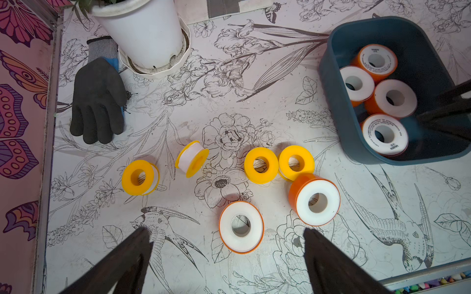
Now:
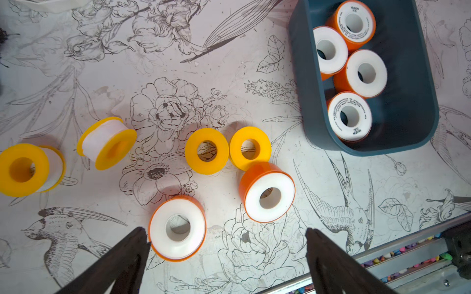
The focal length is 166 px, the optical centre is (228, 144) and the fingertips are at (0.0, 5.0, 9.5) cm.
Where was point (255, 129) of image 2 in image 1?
[298, 147]
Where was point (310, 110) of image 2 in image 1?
[346, 130]
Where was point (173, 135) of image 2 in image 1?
[232, 154]
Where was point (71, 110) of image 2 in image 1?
[164, 138]
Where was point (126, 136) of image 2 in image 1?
[204, 153]
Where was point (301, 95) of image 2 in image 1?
[336, 119]
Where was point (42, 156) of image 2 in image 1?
[150, 168]
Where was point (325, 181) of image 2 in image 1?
[370, 193]
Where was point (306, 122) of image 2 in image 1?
[343, 141]
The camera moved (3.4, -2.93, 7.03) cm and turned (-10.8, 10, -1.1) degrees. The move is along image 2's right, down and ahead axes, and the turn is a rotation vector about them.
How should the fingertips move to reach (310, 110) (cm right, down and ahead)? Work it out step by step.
Match in image 1: (346, 130)
Lens distortion: small
With the camera's turn undone = (346, 130) rotated by (10.8, -10, 1.1) degrees = (310, 102)
Disparity in y = 102 - 110 = -8 px, too small to triangulate
Depth by eye ≈ 23.3 cm
Right of the camera ≈ 11.7 cm
Down from the camera ≈ -4.4 cm
From the fingertips = (right, down, depth) - fingertips = (11.7, -4.4, 23.3) - (0.0, 5.0, 9.5) = (11.7, -9.4, 13.8) cm
Between the fingers? no
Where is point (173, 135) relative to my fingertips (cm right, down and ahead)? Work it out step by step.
Match in image 1: (232, 154)
Lens distortion: small
With the camera's turn undone = (232, 154) rotated by (10.8, -10, 1.1) degrees = (203, 122)
Disparity in x = 203 - 173 = 30 px
Pixels from centre = 203 - 228 = -25 px
Depth = (focal length · move right - pixels from centre · move ahead) / disparity = (166 · 3.4 - (-25) · 7.03) / 30 = (564.4 - (-175.75)) / 30 = 740.15 / 30 = 24.7 cm
Right of the camera = (x - centre x) · depth / focal length = (173 - 228) · 24.7 / 166 = -8.2 cm
Down from the camera = (y - centre y) · depth / focal length = (135 - 144) · 24.7 / 166 = -1.3 cm
From the fingertips = (right, down, depth) - fingertips = (-8.2, -1.3, 24.7) - (0.0, 5.0, 9.5) = (-8.2, -6.3, 15.2) cm
Between the fingers? no
